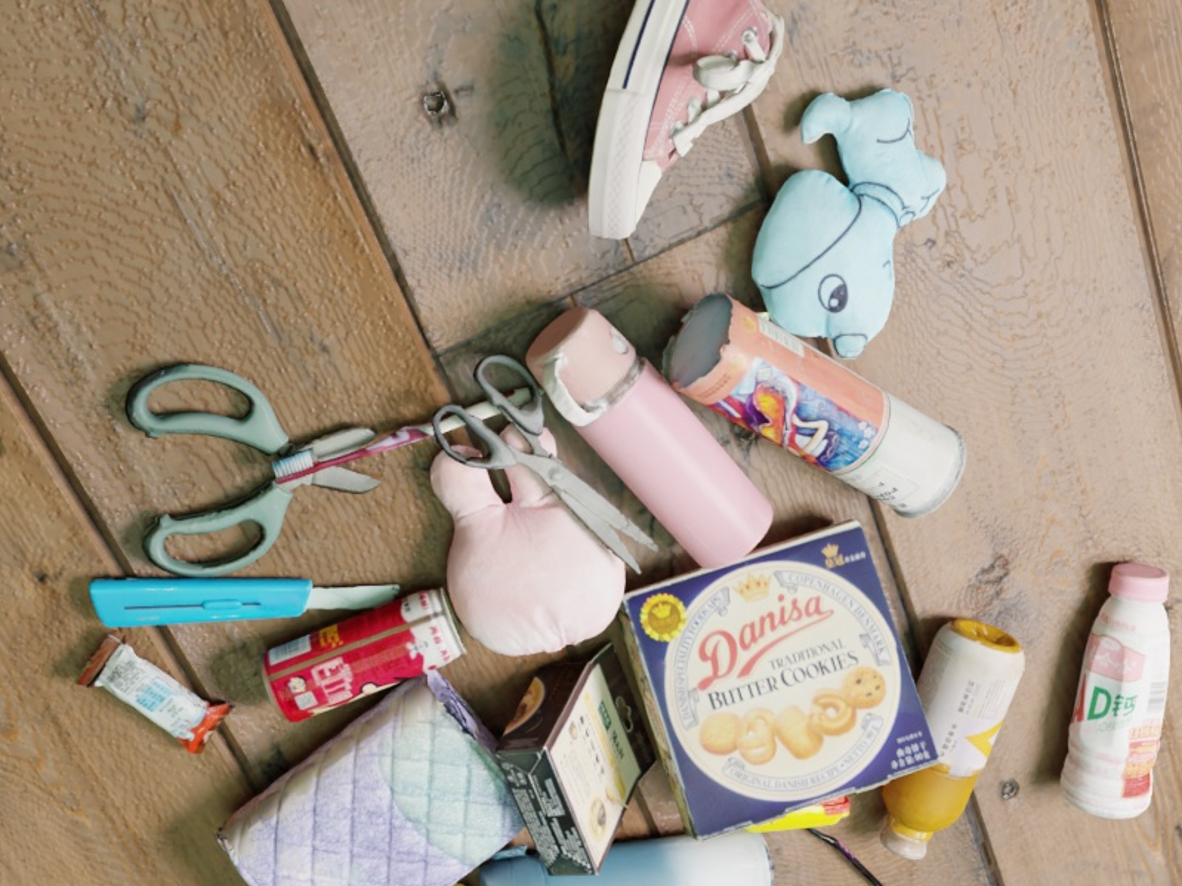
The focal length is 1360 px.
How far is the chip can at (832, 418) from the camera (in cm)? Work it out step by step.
Opposite edges: (678, 328), (959, 482)
True span parallel to the image plane ≈ 21.3 cm
Apparent span = sqrt((959 - 678)^2 + (482 - 328)^2) = 320 px
Distance = focal length * true span / apparent span = 1360 * 21.3 / 320 = 90.5 cm
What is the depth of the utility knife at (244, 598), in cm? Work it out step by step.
Opposite edges: (90, 600), (398, 594)
True span parallel to the image plane ≈ 20.9 cm
Apparent span = sqrt((398 - 90)^2 + (600 - 594)^2) = 308 px
Distance = focal length * true span / apparent span = 1360 * 20.9 / 308 = 92.3 cm
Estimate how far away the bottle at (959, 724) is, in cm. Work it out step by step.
Opposite edges: (991, 625), (898, 855)
True span parallel to the image plane ≈ 19.0 cm
Apparent span = sqrt((991 - 898)^2 + (855 - 625)^2) = 248 px
Distance = focal length * true span / apparent span = 1360 * 19.0 / 248 = 104.2 cm
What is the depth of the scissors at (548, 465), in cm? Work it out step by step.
Opposite edges: (435, 412), (657, 548)
True span parallel to the image plane ≈ 17.1 cm
Apparent span = sqrt((657 - 435)^2 + (548 - 412)^2) = 260 px
Distance = focal length * true span / apparent span = 1360 * 17.1 / 260 = 89.4 cm
